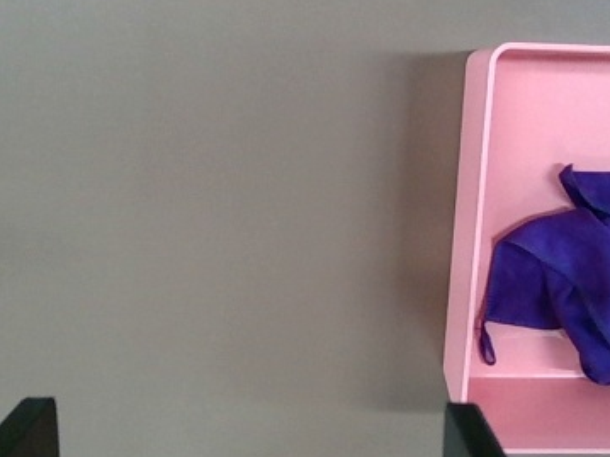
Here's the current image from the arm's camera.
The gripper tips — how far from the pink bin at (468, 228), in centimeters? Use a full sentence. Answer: The distance from the fingertips to the pink bin at (468, 228) is 38.6 centimeters.
